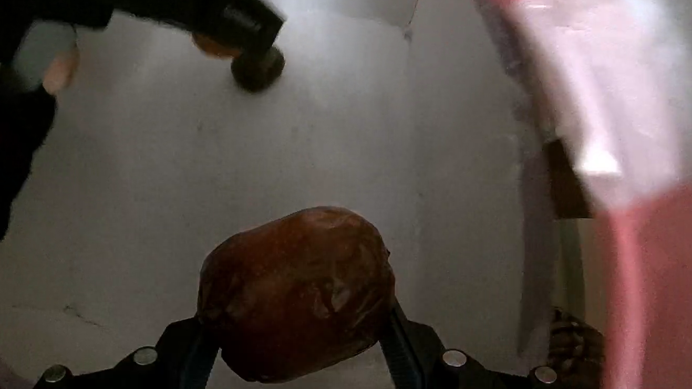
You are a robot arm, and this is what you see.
Side to side, the width of the wrinkled brown fruit is about 5 cm.
The camera is separated from the wrinkled brown fruit by 8 cm.
